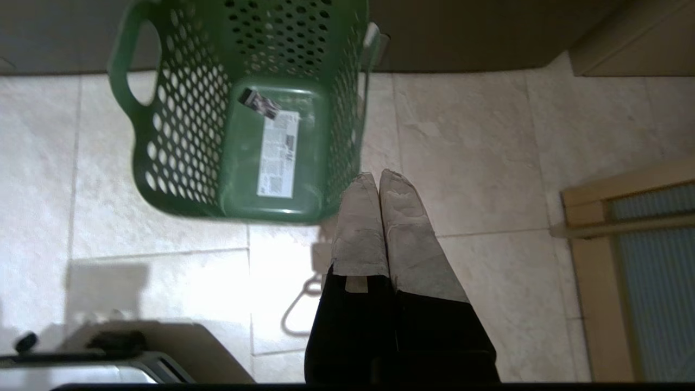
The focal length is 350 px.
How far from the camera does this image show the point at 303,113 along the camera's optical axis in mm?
752

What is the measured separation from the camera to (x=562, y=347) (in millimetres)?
734

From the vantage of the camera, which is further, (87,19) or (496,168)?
(496,168)

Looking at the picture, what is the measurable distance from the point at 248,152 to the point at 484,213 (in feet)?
1.697

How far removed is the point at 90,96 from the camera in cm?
70.7

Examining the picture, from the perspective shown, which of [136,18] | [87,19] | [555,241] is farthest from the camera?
[555,241]

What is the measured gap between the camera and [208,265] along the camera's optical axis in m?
0.675

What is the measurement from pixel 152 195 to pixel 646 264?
0.796 m

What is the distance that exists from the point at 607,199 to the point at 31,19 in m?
1.041

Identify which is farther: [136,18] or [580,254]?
[580,254]

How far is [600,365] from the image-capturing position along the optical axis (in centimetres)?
70.4

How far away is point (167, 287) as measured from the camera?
0.658 meters

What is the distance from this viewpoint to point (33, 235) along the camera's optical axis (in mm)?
648

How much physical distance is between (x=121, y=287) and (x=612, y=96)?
1.160m

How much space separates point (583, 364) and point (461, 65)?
68.9cm

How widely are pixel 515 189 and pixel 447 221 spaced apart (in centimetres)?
17.8

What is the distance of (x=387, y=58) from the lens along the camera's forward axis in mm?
718

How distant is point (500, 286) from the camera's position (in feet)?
2.429

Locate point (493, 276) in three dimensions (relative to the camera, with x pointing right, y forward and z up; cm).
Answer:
(30.8, 74.3, -16.8)

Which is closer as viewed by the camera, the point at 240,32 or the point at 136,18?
the point at 136,18

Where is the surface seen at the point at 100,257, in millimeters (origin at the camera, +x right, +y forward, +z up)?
(-469, 655, -112)

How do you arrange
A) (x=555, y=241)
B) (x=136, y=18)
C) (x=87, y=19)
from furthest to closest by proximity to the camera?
(x=555, y=241), (x=87, y=19), (x=136, y=18)

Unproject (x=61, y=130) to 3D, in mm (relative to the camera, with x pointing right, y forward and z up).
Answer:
(-570, 688, 133)
